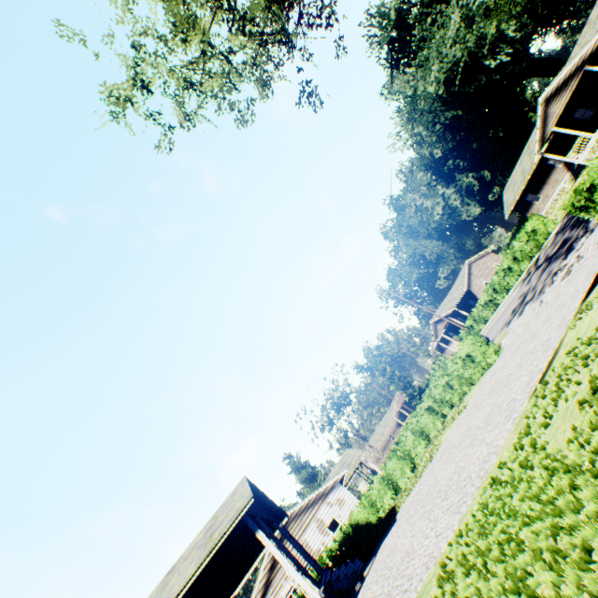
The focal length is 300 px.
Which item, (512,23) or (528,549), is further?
(512,23)

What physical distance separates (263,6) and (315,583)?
77.0 feet

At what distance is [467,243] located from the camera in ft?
257

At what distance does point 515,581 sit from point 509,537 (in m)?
0.66

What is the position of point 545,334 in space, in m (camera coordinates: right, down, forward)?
(8.03, 1.17, 9.76)

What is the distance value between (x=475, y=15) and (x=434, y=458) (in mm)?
60900

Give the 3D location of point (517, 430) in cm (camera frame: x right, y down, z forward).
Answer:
(442, 266, 605)

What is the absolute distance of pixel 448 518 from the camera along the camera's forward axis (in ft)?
21.4

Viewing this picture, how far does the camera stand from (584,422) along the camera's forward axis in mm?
3195

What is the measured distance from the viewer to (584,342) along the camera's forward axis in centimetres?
498

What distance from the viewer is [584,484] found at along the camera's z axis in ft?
7.90

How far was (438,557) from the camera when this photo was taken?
5.50 metres

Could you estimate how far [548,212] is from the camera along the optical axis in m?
39.2

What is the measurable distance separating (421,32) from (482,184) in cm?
2793

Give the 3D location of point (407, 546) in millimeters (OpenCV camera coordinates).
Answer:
(2949, 6696, 8102)

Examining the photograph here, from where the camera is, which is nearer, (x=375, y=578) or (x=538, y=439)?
(x=538, y=439)

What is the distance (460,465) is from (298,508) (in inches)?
788

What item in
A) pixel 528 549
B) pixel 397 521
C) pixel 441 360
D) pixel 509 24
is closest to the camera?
pixel 528 549

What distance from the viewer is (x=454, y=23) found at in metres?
45.2

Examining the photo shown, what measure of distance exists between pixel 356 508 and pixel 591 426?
24465mm

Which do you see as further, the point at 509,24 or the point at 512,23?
the point at 509,24

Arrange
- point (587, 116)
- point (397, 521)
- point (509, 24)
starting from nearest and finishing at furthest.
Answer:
point (397, 521)
point (587, 116)
point (509, 24)

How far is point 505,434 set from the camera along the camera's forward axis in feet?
21.7
